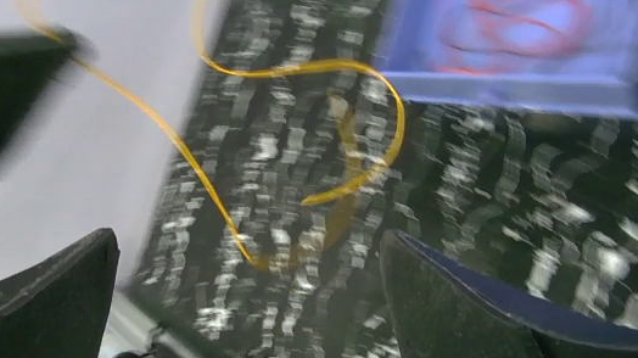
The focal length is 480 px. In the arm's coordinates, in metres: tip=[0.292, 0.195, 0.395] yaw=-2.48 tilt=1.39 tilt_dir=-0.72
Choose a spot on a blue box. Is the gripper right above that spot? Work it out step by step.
Blue box: pixel (593, 80)
Where the gripper would land: (569, 337)
Gap right in the image ≈ 0.080 m
Gap up in the image ≈ 0.173 m
Image right, in the arm's axes = (cos(yaw), sin(yaw)) = (cos(-2.48), sin(-2.48)) = (-0.789, -0.614)
Image up, in the arm's axes = (-sin(yaw), cos(yaw)) = (0.614, -0.789)
Move = gap right * image right + gap up * image up = 0.080 * (-0.789, -0.614) + 0.173 * (0.614, -0.789) = (0.043, -0.186) m
Goal = tip + move = (0.292, 0.195) + (0.043, -0.186) = (0.335, 0.009) m
Distance to move = sqrt(0.043^2 + (-0.186)^2) = 0.191 m
Lined up (within 0.02 m)? 0.191 >= 0.02, so no
